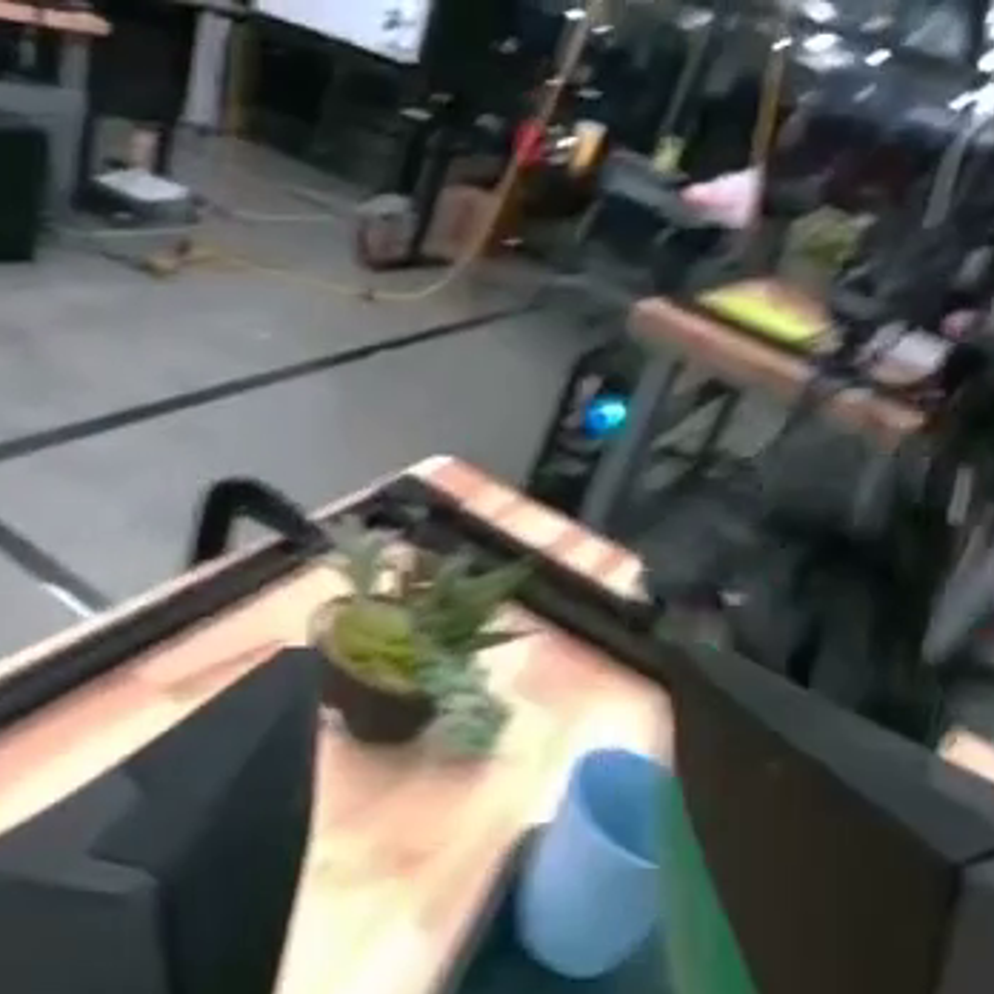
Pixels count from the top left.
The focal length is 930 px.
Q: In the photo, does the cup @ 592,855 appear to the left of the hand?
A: No.
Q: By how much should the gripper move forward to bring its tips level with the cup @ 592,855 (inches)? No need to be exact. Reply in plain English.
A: The forward offset of the cup @ 592,855 from the gripper's fingertips along the gripper's pointing direction is 10 inches.
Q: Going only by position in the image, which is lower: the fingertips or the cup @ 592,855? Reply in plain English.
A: The cup @ 592,855 is lower in the image.
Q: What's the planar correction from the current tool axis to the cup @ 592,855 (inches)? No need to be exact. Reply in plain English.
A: To line the gripper up with the cup @ 592,855 in its own frame, it should move 3 inches right and 9 inches down.
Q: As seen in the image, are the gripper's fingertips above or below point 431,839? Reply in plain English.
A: The gripper's fingertips appear above point 431,839 in the image.
